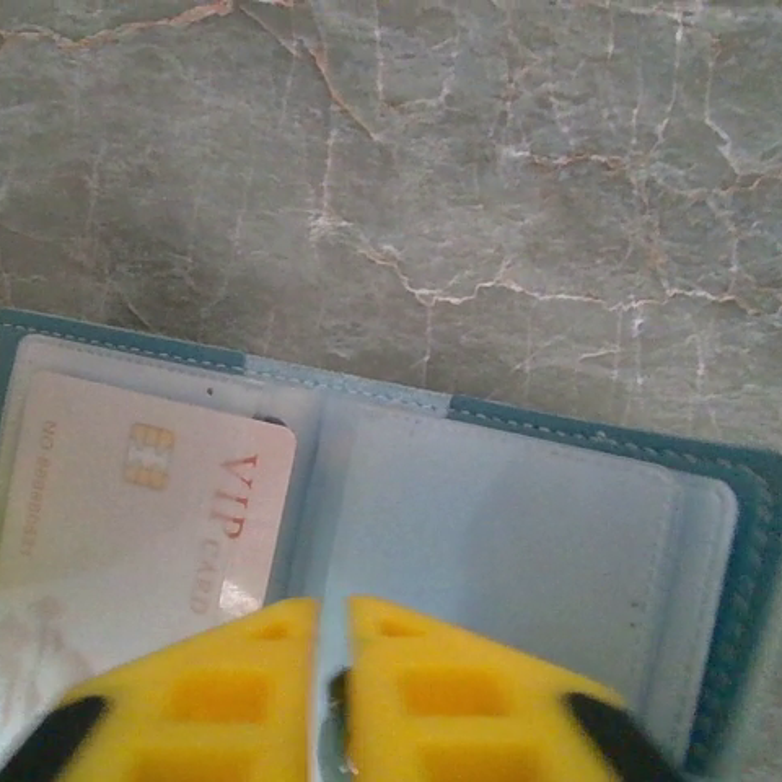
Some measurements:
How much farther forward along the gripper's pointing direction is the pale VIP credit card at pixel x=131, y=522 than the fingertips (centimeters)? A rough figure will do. 3 centimeters
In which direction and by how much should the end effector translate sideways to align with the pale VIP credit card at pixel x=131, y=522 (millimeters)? left 38 millimeters
